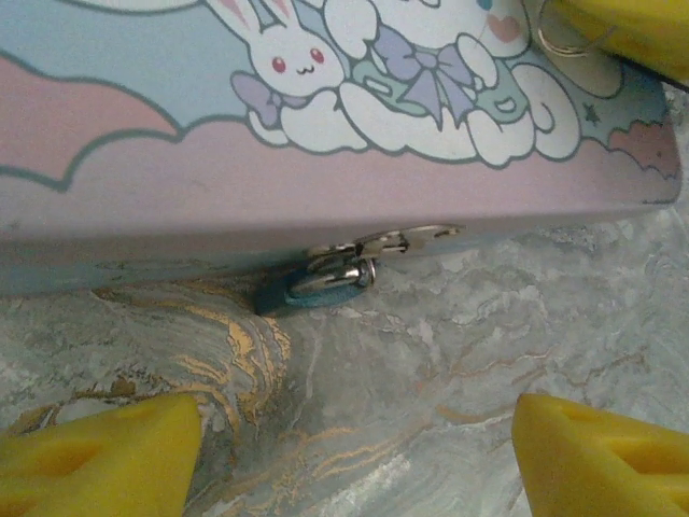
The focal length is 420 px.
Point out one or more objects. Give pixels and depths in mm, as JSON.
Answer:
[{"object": "pale blue cartoon tin", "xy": [324, 162], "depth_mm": 59}, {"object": "padlock", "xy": [320, 284], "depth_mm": 97}]

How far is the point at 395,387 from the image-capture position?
14.4 centimetres

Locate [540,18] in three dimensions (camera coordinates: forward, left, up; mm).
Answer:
(89, -41, 51)

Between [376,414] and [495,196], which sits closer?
[495,196]

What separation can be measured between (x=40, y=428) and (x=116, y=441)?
44 millimetres

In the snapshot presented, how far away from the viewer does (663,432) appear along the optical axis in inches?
2.78

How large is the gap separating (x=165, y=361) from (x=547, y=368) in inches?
6.00

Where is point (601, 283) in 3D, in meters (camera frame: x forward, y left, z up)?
(0.210, -0.126, -0.012)

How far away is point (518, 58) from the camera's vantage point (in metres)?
0.084

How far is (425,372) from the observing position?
151mm

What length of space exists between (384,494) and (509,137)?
0.115m

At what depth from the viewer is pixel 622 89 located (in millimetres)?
102

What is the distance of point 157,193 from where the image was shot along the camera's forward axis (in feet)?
0.156

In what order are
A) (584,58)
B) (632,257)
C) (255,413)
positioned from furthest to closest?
1. (632,257)
2. (255,413)
3. (584,58)

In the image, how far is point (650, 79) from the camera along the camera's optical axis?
0.110m

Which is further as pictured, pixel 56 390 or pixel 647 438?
pixel 56 390

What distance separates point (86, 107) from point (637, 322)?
0.256 m

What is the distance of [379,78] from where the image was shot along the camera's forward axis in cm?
6.6
